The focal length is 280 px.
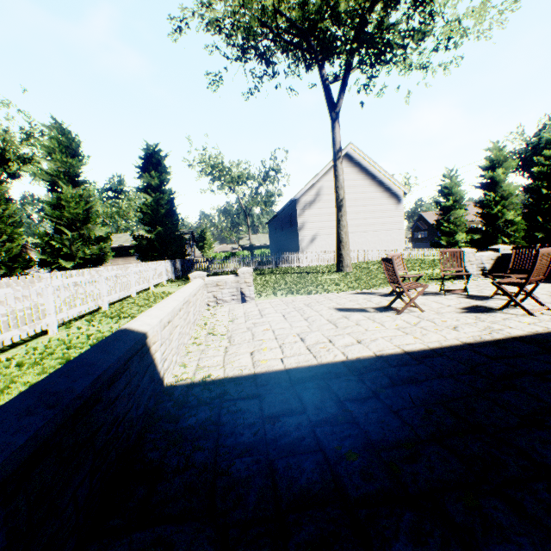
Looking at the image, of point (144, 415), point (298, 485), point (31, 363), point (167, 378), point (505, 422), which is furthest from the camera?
point (31, 363)

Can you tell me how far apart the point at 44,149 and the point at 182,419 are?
28.7 meters

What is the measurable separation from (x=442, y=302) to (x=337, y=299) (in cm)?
246

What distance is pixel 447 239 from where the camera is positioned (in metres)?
31.7

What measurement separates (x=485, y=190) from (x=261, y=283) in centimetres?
2614

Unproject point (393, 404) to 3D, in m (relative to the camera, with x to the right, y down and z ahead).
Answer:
(1.05, 1.15, 2.46)

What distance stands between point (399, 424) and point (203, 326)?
428cm

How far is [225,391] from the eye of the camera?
294 cm

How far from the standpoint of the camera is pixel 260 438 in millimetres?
2148

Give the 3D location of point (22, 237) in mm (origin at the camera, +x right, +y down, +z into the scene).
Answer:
(-21038, -3190, 22938)

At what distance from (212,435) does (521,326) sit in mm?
4724

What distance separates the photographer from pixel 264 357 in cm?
379

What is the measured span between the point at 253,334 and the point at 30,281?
4.94 metres

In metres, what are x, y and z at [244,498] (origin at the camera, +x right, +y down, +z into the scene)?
(-0.19, 1.32, 1.63)

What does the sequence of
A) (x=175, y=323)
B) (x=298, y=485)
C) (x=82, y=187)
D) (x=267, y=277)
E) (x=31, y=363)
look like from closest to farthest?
(x=298, y=485) < (x=175, y=323) < (x=31, y=363) < (x=267, y=277) < (x=82, y=187)

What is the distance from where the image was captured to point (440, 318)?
16.4 feet

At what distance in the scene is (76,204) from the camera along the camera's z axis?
22.9 m

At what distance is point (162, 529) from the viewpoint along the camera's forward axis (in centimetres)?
149

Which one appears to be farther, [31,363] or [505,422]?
[31,363]

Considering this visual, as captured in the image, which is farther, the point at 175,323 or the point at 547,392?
the point at 175,323

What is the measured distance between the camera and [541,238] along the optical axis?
71.4 ft

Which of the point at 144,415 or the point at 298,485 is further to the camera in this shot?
the point at 144,415

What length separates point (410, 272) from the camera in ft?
42.4
